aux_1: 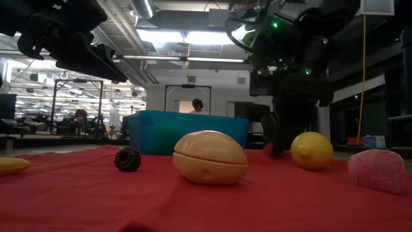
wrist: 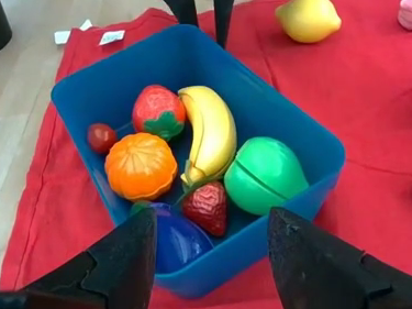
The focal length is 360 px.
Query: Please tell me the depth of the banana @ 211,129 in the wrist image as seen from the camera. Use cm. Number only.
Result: 26.2
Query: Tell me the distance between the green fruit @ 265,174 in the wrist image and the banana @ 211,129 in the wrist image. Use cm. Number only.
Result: 6.5
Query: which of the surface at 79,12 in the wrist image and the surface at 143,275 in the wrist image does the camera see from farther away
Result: surface at 79,12 in the wrist image
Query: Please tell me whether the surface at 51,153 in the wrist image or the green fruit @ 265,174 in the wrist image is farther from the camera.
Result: surface at 51,153 in the wrist image
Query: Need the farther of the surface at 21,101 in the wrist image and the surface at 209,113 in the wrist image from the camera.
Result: surface at 21,101 in the wrist image
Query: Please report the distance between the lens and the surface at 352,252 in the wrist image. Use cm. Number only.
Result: 7.6
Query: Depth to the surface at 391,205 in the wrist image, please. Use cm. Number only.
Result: 23.8
